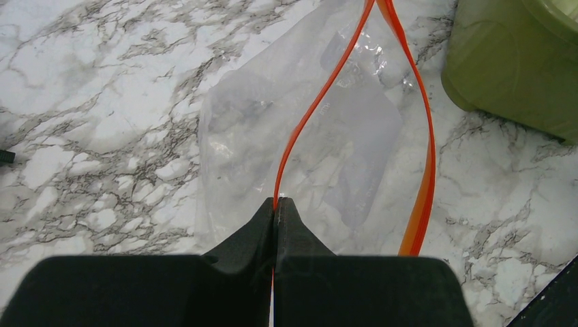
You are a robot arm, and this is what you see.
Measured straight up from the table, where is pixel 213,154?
It's 0.0 cm up.
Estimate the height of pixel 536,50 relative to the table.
It's 13.2 cm up.
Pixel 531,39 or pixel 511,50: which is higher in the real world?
Pixel 531,39 is higher.
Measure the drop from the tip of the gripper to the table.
I'd estimate 19.7 cm.
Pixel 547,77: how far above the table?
It's 11.1 cm up.
